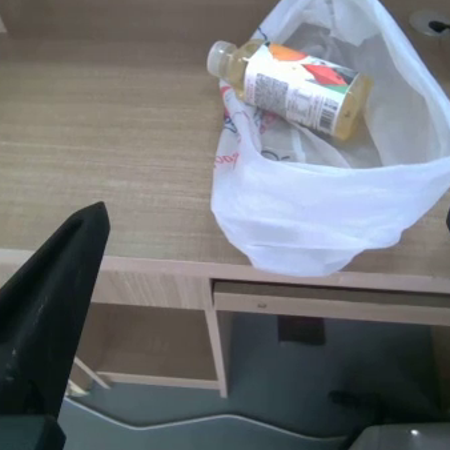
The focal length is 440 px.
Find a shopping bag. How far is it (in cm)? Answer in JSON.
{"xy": [344, 185], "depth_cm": 28.9}
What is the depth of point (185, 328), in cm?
92.8
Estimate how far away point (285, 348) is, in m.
1.02
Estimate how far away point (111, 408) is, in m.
0.94
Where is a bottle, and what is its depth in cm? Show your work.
Location: (290, 84)
Edges: (209, 55), (361, 110)
Apparent span = sqrt((361 - 209)^2 + (110 - 55)^2) = 162 px
Physical span: about 17.0 cm
Depth = focal length * physical span / apparent span = 440 * 17.0 / 162 = 46.2 cm
